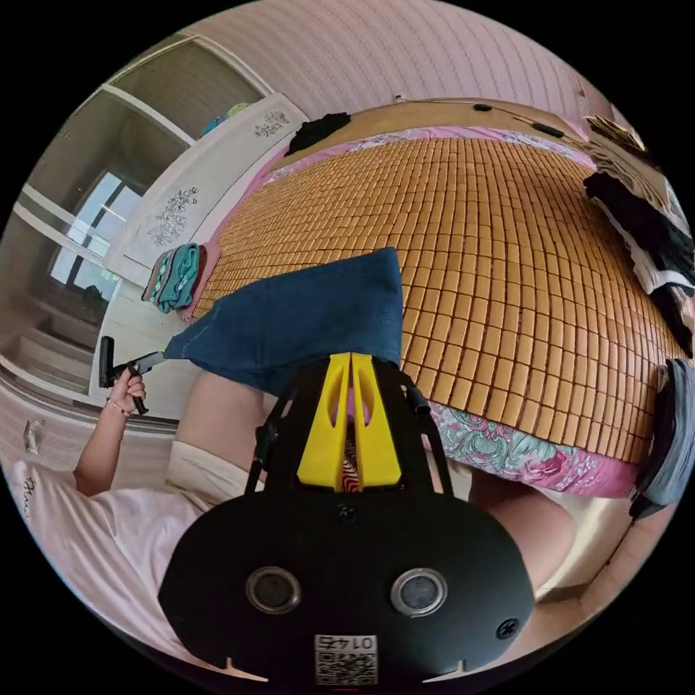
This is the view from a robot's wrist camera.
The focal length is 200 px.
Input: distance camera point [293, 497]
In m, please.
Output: 0.048 m.
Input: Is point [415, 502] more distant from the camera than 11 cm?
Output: No.
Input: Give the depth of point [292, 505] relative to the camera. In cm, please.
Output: 4.6 cm.
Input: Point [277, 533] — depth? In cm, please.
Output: 3.9 cm.
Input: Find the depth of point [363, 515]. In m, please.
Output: 0.044 m.
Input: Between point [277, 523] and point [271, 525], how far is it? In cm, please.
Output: 0.2 cm.
